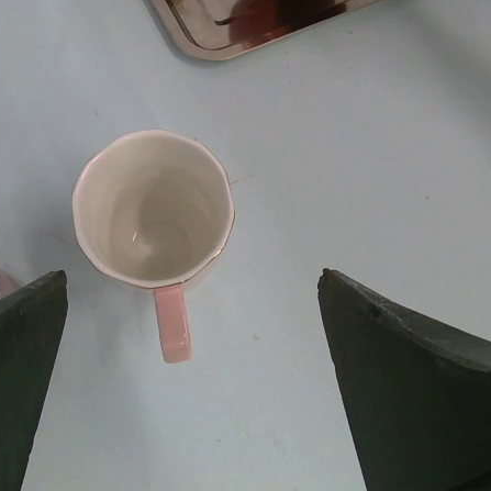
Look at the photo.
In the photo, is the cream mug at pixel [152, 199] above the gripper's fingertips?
yes
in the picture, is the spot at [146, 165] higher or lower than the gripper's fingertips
higher
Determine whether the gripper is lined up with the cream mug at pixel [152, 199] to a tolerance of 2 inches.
no
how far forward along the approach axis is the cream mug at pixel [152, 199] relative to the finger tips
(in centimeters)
12.1 centimeters
